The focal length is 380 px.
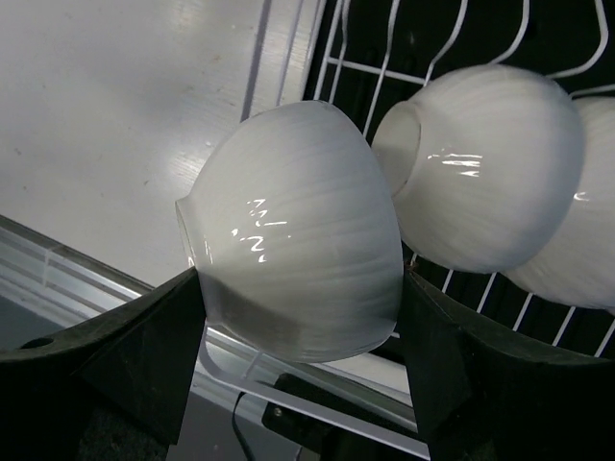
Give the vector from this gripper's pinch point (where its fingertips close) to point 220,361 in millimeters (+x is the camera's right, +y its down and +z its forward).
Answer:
(-98, 128, 264)

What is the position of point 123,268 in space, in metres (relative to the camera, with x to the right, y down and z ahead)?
(-0.213, 0.045, 0.418)

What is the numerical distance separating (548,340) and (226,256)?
27.0 cm

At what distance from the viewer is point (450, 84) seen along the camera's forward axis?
7.45 inches

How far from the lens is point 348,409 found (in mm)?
388

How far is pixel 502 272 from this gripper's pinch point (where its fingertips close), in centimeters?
12.5

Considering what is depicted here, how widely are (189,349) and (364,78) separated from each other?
0.219 metres

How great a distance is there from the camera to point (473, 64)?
27.6 cm

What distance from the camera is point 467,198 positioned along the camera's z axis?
0.580 feet

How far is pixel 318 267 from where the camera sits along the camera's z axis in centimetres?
12.1

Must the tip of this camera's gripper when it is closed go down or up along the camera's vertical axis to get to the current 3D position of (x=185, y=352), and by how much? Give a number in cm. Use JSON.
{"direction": "down", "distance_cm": 2.2}

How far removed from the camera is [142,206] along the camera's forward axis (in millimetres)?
395

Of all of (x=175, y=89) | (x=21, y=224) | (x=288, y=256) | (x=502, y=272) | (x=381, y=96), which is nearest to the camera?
(x=288, y=256)

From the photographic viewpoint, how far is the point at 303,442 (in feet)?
1.329

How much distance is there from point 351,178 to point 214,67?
276 mm

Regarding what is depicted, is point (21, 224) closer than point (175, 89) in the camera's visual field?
No

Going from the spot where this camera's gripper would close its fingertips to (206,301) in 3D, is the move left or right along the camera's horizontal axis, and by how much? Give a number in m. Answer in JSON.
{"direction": "left", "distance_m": 0.034}

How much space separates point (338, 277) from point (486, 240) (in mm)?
97

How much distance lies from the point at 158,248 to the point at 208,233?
0.989 feet

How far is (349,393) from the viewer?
1.257ft

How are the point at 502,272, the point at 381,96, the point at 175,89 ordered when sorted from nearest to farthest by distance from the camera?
the point at 502,272, the point at 381,96, the point at 175,89

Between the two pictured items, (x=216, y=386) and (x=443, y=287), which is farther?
(x=216, y=386)

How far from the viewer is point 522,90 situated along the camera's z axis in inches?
6.77

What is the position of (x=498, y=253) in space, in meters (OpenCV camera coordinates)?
(0.090, 0.012, 0.185)

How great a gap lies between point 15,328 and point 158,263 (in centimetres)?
24.4

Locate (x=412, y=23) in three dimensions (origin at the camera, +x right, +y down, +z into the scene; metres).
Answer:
(0.072, -0.152, 0.278)
